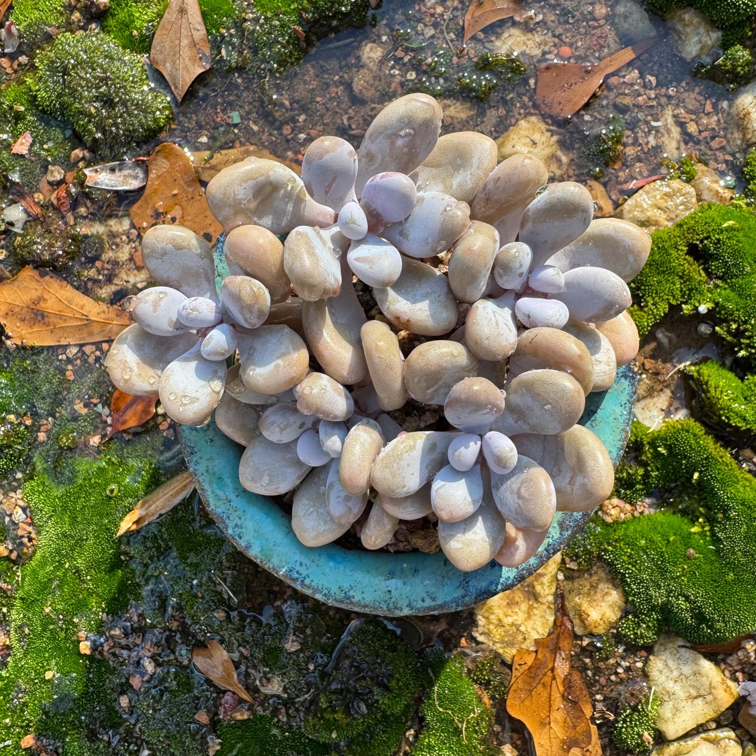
In terms of depth, which comes first from the camera: the dry brown leaf at x=579, y=79 or the turquoise ceramic pot?
A. the dry brown leaf
B. the turquoise ceramic pot
B

how wide would u say the dry brown leaf at x=579, y=79 is
Answer in millimeters.
14 millimetres

Longest side of the dry brown leaf at x=579, y=79 — how long?
A. 68 millimetres
B. 48 millimetres
B

Between the turquoise ceramic pot at x=381, y=569 and the dry brown leaf at x=579, y=79, how far is it?
A. 815 millimetres
B. 194 millimetres
C. 1673 millimetres
D. 398 millimetres
B

